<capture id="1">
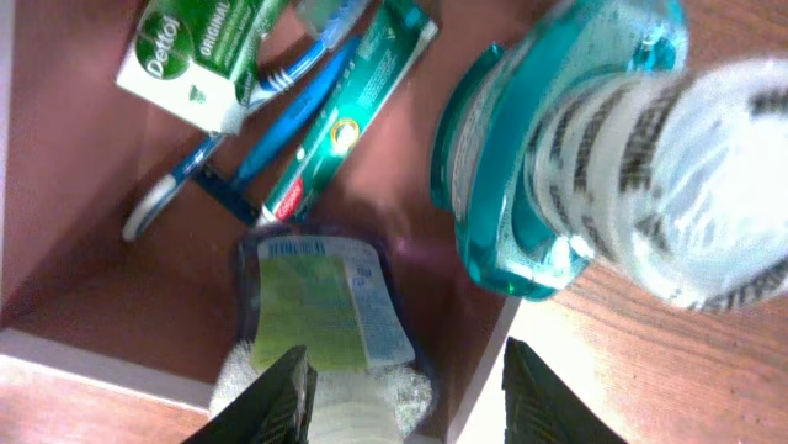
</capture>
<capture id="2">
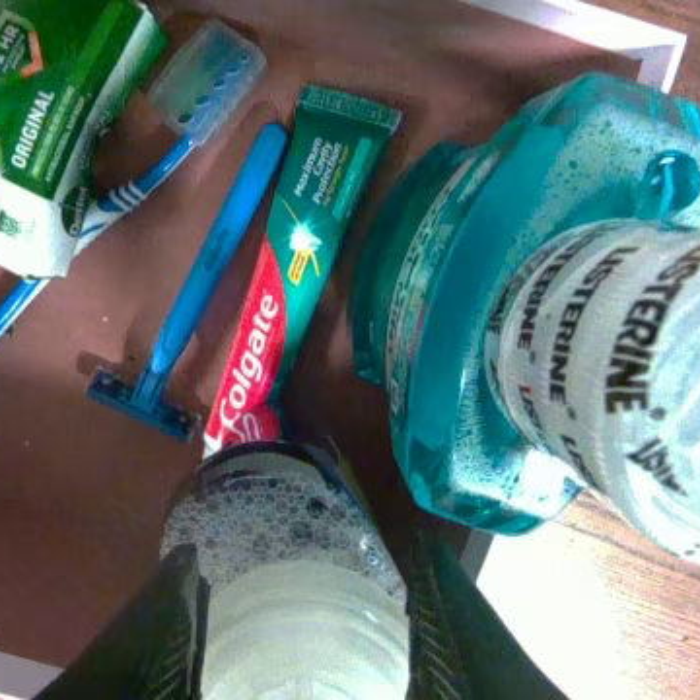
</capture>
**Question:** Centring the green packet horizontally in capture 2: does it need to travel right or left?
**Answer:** right

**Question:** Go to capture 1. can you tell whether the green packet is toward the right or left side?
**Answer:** left

